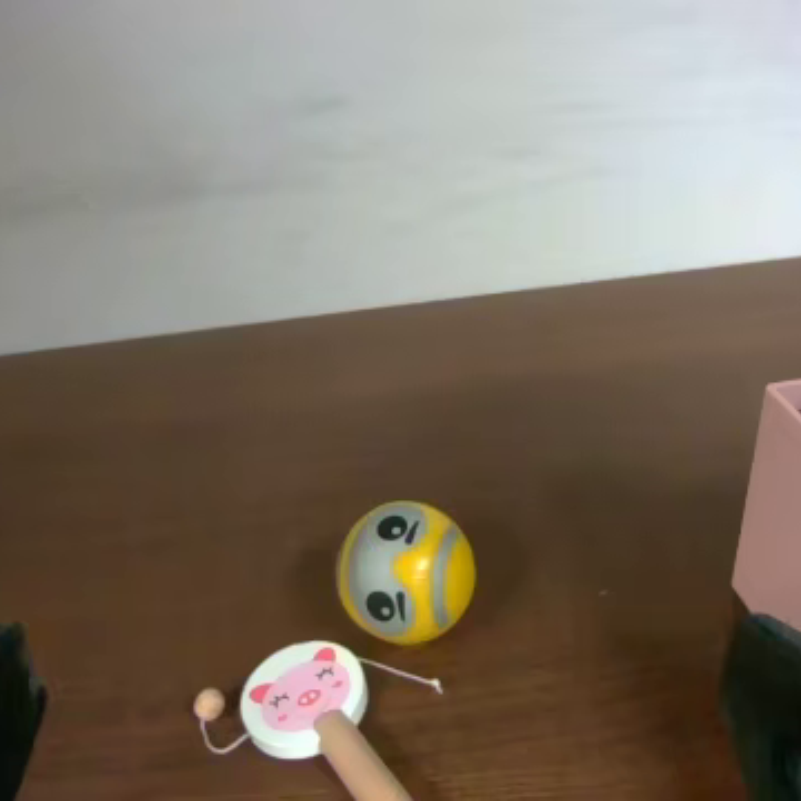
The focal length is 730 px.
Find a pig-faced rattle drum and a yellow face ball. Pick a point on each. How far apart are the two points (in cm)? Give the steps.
Pig-faced rattle drum: pixel (303, 693), depth ≈ 28.3 cm
Yellow face ball: pixel (408, 555), depth ≈ 28.1 cm
Offset across the image ≈ 6.8 cm
Depth offset = 28.3 − 28.1 = 0.2 cm
Total distance = √(offset across the image² + depth offset²) = √(6.8² + 0.2²) = 6.8 cm
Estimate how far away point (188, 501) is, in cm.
42.2
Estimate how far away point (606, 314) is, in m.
0.571
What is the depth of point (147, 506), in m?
0.425
